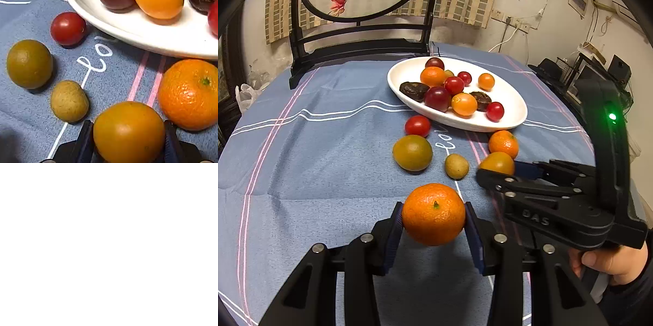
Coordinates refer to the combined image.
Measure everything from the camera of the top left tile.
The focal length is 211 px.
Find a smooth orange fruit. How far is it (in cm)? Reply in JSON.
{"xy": [129, 134], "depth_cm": 9.8}
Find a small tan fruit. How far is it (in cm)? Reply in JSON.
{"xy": [70, 101], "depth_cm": 12.6}
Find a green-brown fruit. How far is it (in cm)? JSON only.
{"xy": [29, 64], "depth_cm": 13.8}
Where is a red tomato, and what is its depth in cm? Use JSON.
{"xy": [68, 28], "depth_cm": 16.5}
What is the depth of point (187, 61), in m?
0.120
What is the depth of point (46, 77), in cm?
14.8
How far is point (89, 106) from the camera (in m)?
0.144
